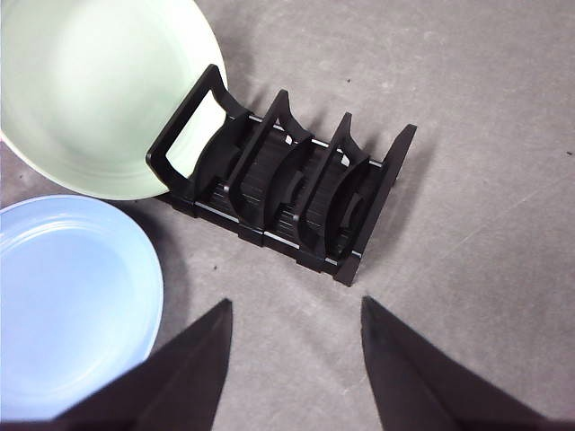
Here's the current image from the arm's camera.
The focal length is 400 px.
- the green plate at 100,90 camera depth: 33.7 centimeters
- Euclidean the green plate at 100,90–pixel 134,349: 21.2 centimeters
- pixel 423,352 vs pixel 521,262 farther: Pixel 521,262
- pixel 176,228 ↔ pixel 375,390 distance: 29.6 centimeters
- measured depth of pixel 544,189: 37.3 centimeters
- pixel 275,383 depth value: 31.4 centimeters
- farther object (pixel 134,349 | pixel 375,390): Pixel 134,349
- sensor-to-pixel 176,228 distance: 37.0 centimeters
